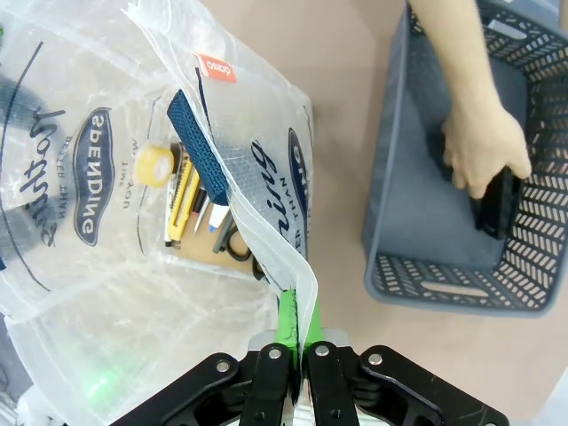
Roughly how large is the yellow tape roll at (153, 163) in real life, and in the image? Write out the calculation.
Real size: about 4.8 cm
Edge pixels: (150, 187), (157, 145)
Size in pixels = sqrt((157 - 150)^2 + (187 - 145)^2) = 43 px
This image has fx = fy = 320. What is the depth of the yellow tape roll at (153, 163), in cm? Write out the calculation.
Distance = focal length * real size / size in pixels = 320 * 4.8 / 43 = 35.7 cm
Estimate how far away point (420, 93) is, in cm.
33.9
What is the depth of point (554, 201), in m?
0.253
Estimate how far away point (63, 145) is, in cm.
22.3
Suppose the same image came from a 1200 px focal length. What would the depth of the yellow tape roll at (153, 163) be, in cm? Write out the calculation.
Distance = focal length * real size / size in pixels = 1200 * 4.8 / 43 = 134.0 cm
